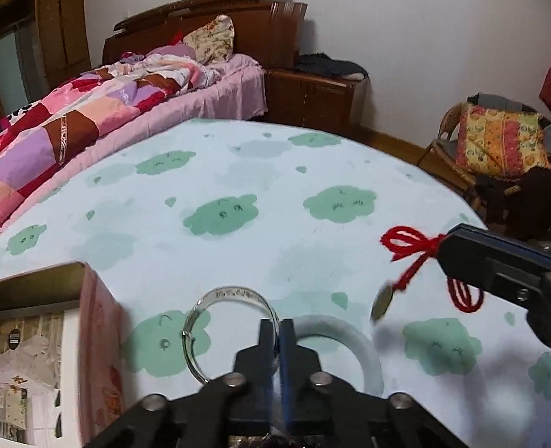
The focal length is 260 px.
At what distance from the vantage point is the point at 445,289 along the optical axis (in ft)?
0.549

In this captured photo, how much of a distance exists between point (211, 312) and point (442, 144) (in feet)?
3.485

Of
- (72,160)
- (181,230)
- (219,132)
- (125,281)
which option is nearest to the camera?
(125,281)

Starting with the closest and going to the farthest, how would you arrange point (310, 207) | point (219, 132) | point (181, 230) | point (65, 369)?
point (65, 369) < point (181, 230) < point (310, 207) < point (219, 132)

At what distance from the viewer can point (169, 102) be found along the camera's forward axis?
3.146 ft

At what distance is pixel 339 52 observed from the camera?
56.24 inches

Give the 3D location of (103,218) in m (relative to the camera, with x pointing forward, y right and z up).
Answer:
(0.217, -0.168, 0.011)

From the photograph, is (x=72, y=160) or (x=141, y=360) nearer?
(x=141, y=360)

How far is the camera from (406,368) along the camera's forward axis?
128 mm

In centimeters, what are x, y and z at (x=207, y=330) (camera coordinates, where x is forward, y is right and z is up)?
(14.8, -4.2, -6.5)

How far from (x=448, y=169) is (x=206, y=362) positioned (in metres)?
1.015

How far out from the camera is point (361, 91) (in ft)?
4.540

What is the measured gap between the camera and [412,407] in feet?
0.180

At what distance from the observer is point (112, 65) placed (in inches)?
46.31

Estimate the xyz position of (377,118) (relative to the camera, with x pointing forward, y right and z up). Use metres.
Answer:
(1.613, 0.693, 0.743)

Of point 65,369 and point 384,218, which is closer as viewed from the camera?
point 65,369

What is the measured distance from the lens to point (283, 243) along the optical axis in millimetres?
200

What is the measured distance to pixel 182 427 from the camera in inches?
2.12

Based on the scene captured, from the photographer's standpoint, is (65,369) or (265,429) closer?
(265,429)

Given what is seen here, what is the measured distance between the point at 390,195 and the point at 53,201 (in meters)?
0.384

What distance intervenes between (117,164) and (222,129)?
145 millimetres

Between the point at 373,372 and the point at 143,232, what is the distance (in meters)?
0.205
